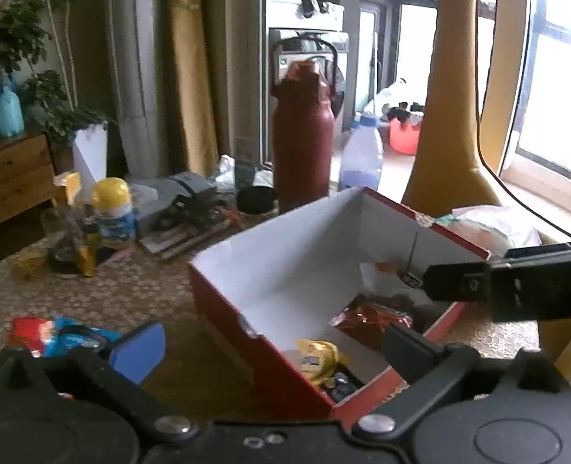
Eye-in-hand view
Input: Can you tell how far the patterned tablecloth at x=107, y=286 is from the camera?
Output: The patterned tablecloth at x=107, y=286 sits about 44.7 cm away.
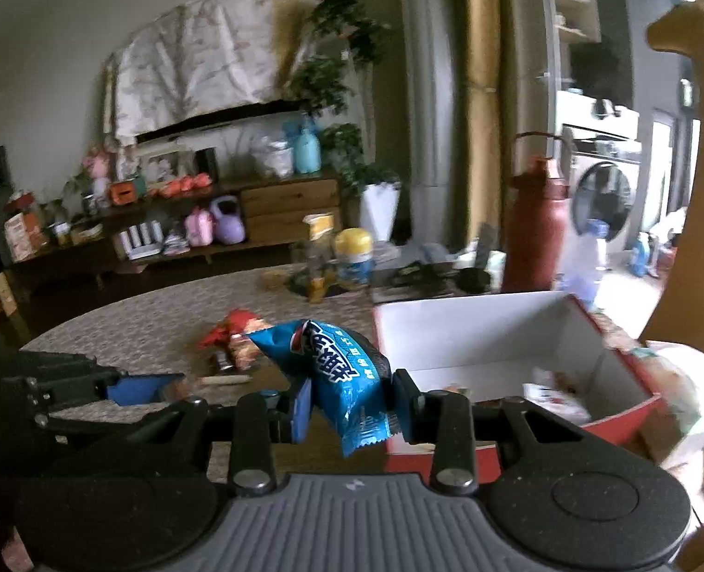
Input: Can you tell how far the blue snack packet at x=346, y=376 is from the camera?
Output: The blue snack packet at x=346, y=376 sits about 12.1 cm away.
